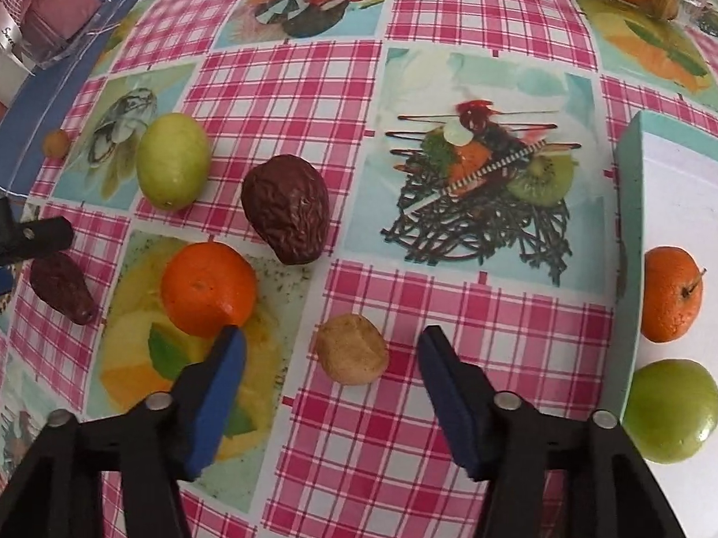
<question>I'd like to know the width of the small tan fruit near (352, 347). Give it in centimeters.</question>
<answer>Around 2.3 cm</answer>
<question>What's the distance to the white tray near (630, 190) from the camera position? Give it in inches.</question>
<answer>Around 4.0 in</answer>
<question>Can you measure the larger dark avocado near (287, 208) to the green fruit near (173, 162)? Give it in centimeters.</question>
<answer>Around 6.3 cm</answer>
